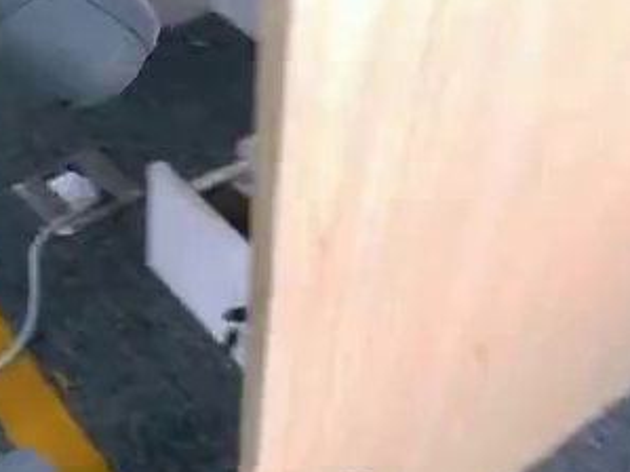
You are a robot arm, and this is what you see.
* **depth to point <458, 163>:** 43.0 cm
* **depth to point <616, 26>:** 45.5 cm
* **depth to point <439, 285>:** 50.0 cm
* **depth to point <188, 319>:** 98.9 cm
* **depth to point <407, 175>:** 40.4 cm
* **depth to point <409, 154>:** 39.6 cm
